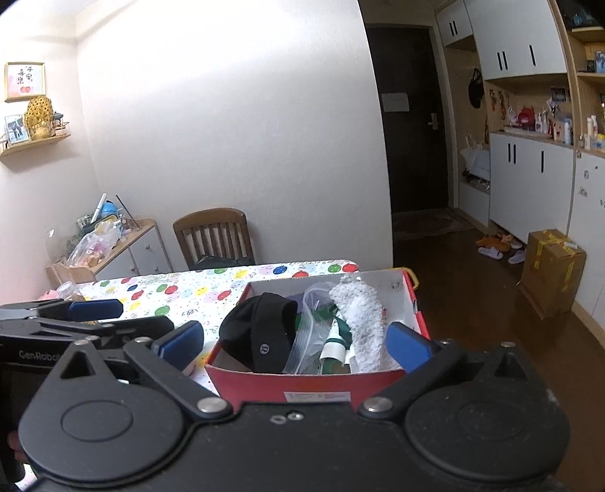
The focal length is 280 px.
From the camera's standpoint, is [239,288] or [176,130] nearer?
[239,288]

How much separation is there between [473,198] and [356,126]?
1855mm

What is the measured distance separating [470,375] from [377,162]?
4.399ft

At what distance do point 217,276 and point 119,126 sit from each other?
1.169 m

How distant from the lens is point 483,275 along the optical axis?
169.8cm

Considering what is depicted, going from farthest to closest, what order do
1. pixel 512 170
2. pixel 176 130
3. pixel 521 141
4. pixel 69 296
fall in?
pixel 512 170 > pixel 521 141 > pixel 176 130 > pixel 69 296

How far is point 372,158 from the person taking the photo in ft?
4.147

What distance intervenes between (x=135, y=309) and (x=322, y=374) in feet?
1.956

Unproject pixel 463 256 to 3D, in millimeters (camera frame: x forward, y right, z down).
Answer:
(1976, 1334, -19)

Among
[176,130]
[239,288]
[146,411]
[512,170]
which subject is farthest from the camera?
[512,170]

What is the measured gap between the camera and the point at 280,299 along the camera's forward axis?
1.199 ft

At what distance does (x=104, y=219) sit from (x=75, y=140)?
55.5 centimetres

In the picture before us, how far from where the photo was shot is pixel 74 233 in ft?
3.621

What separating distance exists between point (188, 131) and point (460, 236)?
2.318 meters

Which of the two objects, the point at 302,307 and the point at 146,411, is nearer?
the point at 146,411

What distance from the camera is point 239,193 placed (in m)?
1.370

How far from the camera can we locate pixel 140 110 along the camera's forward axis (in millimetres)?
1170

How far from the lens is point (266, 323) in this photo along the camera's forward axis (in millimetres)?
352

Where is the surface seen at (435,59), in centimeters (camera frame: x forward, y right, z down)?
(214.3, 145.5, -209.5)

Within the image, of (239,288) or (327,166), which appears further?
(327,166)

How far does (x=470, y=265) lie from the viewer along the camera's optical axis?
1.839 metres

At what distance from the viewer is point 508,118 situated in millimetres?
1662

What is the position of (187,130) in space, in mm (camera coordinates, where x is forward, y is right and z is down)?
(1228, -542, -641)
